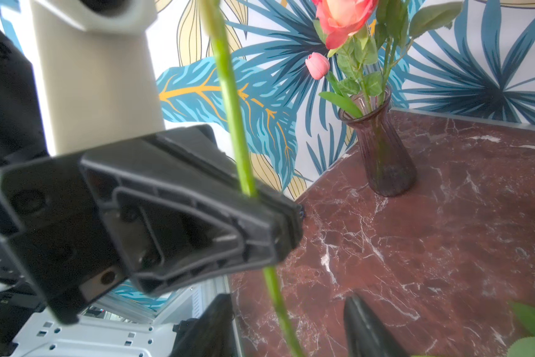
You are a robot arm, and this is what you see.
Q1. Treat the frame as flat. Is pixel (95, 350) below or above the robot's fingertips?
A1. Below.

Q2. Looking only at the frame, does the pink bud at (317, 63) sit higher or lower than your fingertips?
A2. Higher.

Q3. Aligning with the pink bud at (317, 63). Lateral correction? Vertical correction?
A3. 5.3 cm right, 10.1 cm up.

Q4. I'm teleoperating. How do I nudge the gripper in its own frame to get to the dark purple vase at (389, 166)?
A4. 21.6 cm right, 8.0 cm down, 35.1 cm forward.

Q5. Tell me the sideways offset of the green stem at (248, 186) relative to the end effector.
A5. 1.3 cm left.

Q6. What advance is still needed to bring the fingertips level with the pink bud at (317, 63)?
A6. ~36.9 cm.

